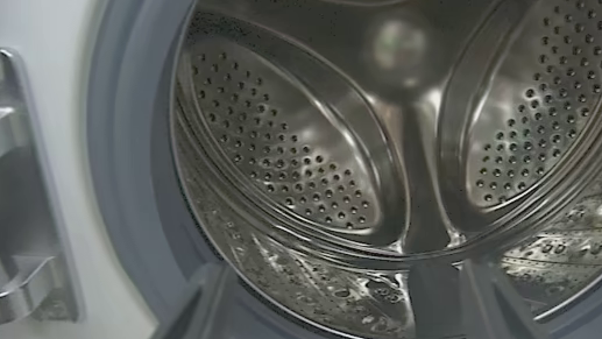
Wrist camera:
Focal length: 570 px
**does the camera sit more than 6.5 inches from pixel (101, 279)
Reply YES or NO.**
YES.

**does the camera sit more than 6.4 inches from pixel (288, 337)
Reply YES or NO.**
YES.

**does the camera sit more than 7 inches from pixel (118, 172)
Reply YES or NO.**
YES.

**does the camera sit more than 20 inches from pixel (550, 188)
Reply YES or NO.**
YES.

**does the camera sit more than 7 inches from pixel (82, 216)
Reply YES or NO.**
YES.

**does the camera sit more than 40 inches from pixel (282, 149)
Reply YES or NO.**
NO.

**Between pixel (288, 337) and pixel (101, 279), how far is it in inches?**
5.1

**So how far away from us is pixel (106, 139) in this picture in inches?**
11.1

